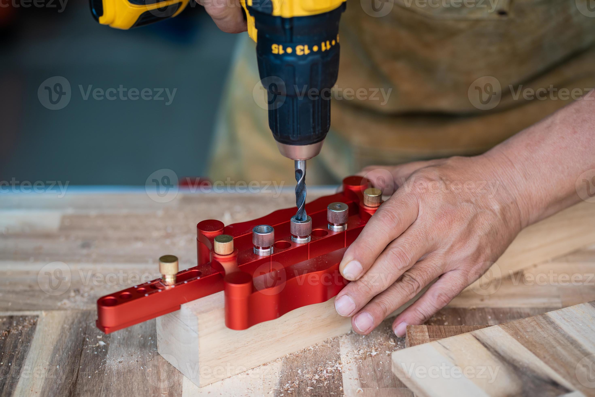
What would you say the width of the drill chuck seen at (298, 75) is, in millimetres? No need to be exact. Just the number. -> 48
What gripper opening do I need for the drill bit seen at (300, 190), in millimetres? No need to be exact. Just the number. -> 7
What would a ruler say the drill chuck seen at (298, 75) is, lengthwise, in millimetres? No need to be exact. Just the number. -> 89
